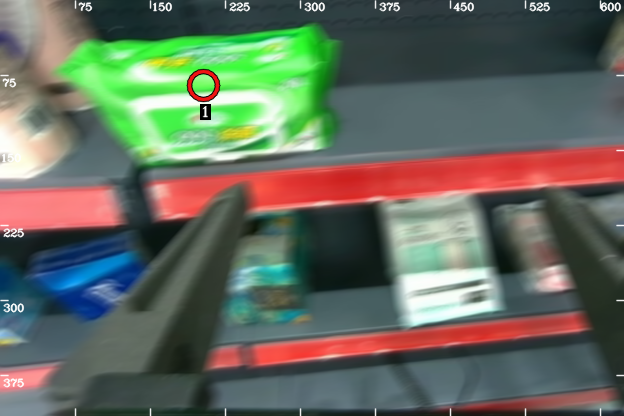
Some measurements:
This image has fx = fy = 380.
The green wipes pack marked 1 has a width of 108 millimetres.
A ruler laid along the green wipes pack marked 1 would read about 191 millimetres.
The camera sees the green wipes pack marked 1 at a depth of 300 millimetres.
